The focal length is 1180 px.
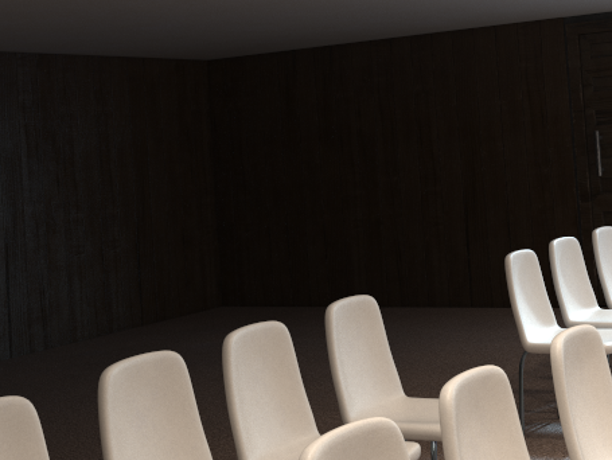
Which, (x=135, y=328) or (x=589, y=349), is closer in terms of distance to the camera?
(x=589, y=349)

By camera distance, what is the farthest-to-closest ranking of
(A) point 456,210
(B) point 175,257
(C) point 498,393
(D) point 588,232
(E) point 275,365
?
(B) point 175,257 → (A) point 456,210 → (D) point 588,232 → (E) point 275,365 → (C) point 498,393

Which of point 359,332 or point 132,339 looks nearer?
point 359,332

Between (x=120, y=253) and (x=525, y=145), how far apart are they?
375 centimetres

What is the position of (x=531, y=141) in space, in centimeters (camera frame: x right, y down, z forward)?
(193, -74, 998)

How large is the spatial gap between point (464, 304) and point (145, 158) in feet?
10.7

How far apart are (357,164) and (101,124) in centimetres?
233

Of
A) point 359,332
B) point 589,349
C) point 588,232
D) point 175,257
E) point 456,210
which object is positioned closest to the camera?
point 589,349

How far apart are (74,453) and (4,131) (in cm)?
409

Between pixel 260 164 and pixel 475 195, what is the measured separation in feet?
7.74

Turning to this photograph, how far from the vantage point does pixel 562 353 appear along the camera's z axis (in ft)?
11.0

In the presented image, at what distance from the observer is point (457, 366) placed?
7851 mm

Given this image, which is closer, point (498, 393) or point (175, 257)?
point (498, 393)

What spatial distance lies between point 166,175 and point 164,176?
2 cm

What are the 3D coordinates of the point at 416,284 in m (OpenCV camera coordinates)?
(1.00, 0.49, 10.77)

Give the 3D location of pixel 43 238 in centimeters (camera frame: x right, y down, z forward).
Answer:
(-216, 5, 1020)

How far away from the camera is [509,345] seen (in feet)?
27.8

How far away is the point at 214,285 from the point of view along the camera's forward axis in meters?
12.0

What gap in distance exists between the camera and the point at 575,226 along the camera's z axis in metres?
9.83

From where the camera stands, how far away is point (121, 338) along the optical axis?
10.5 metres

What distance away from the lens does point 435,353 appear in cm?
842

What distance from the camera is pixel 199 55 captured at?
37.3ft

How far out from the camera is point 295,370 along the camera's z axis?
429cm
